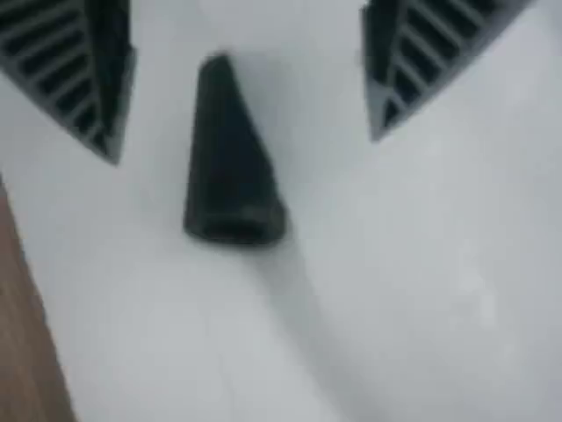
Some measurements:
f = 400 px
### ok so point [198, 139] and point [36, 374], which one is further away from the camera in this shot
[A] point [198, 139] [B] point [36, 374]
[B]

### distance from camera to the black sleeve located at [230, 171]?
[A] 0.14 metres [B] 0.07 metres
[A]

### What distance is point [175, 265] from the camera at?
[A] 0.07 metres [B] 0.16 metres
[B]

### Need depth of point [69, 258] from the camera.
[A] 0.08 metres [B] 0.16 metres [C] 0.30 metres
[B]

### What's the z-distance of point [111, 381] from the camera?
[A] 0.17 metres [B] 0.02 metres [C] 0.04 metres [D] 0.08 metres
[A]

